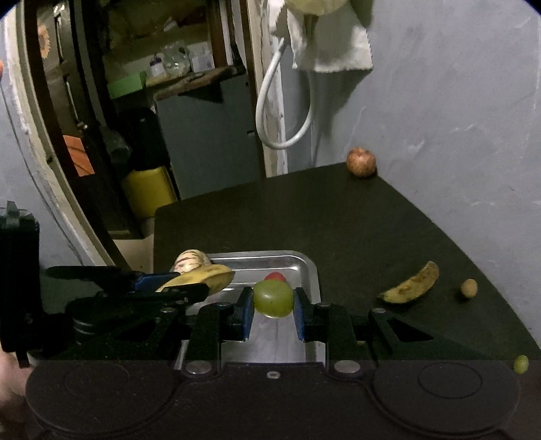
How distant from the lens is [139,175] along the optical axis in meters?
1.456

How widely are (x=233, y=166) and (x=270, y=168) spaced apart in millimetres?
408

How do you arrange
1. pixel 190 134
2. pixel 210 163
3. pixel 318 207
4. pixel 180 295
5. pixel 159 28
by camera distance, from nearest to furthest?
1. pixel 180 295
2. pixel 318 207
3. pixel 190 134
4. pixel 210 163
5. pixel 159 28

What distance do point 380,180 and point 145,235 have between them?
155.2 cm

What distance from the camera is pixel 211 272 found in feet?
0.843

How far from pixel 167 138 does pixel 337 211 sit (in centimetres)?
87.2

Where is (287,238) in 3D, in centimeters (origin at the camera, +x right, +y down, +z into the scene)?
(2.1, 0.9, 40.0)

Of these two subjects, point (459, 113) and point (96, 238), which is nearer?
point (459, 113)

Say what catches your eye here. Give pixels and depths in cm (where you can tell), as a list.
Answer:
- spotted banana [411, 284]: 27.5 cm
- small tan fruit [469, 288]: 26.5 cm
- small green fruit [521, 364]
- brown-red round fruit [361, 161]: 48.5 cm
- dark table [338, 220]: 42.3 cm

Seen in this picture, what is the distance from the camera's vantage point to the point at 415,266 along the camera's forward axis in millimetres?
333

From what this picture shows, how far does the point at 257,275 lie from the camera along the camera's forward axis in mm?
348

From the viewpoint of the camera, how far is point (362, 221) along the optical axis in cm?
41.6

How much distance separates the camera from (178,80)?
1.526m

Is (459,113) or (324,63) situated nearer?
(459,113)

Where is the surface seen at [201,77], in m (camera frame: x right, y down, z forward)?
(-0.327, -0.689, 0.941)

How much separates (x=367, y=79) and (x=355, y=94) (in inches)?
2.37

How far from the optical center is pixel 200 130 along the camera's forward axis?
1.018 meters

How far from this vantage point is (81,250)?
72.4 cm
